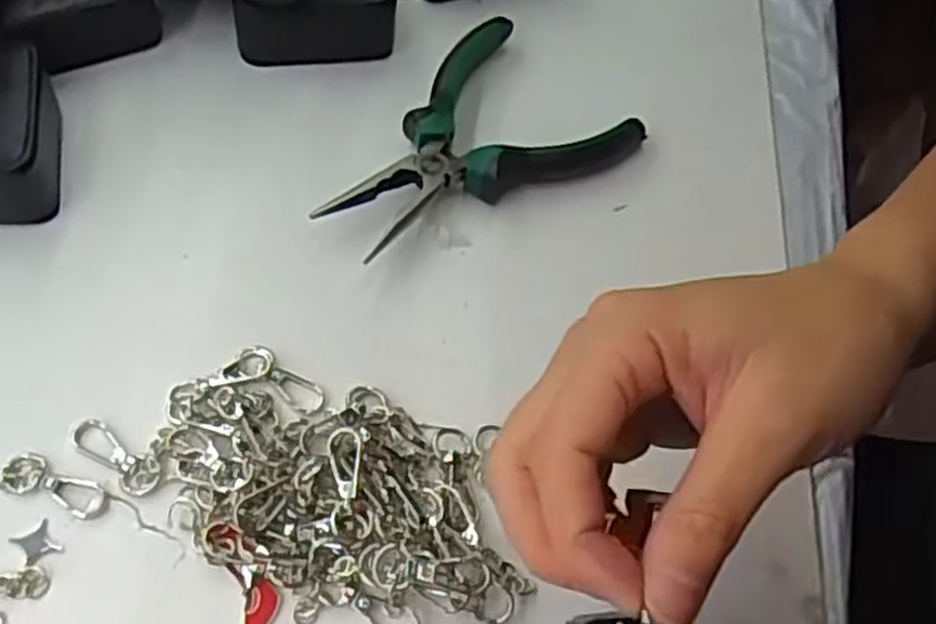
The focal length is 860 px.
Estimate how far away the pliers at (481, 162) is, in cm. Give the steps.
Edge pixels: (495, 16), (324, 216)
Actual size across the view: about 12.0 cm
Apparent size = sqrt((495 - 324)^2 + (216 - 16)^2) = 263 px
Depth = focal length * actual size / apparent size = 860 * 12.0 / 263 = 39.2 cm
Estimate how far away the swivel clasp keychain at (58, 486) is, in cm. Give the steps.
Edge pixels: (2, 467), (109, 505)
Actual size across the view: about 4.1 cm
Apparent size = sqrt((109 - 2)^2 + (505 - 467)^2) = 114 px
Depth = focal length * actual size / apparent size = 860 * 4.1 / 114 = 30.9 cm
